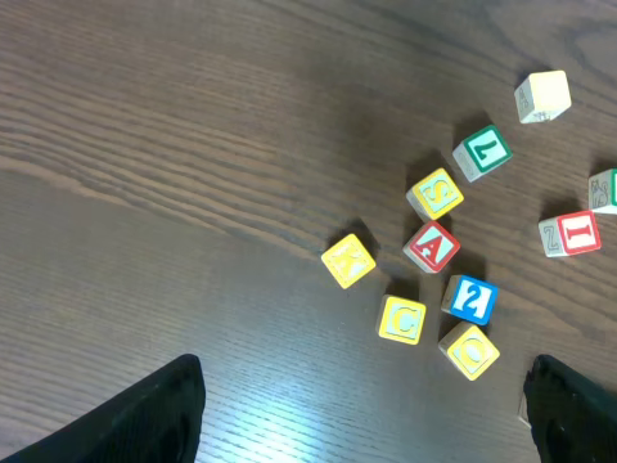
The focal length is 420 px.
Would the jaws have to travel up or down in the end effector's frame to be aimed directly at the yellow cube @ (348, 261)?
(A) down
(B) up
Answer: (A) down
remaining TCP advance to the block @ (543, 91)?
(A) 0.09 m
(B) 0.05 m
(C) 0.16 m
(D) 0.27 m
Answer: (D) 0.27 m
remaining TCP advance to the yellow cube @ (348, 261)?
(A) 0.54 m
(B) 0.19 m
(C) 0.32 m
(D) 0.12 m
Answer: (B) 0.19 m
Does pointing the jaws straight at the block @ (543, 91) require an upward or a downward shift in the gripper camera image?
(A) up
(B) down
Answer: (A) up
